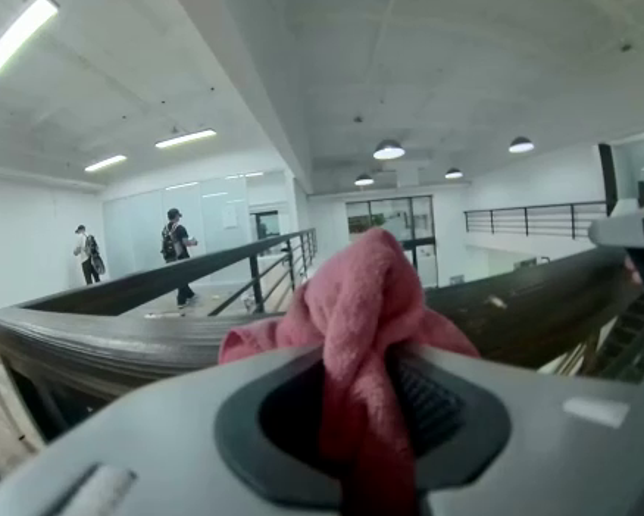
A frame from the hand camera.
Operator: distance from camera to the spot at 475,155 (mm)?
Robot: Roughly 5601mm from the viewpoint.
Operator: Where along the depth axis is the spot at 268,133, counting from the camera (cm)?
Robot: The depth is 211.1cm.
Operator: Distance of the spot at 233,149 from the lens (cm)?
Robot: Around 449.2cm.
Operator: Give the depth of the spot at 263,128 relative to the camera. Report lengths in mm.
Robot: The depth is 1997mm.
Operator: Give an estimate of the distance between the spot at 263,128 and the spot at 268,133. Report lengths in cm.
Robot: About 11.6cm, straight-line.
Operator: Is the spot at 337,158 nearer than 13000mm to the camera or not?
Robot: yep
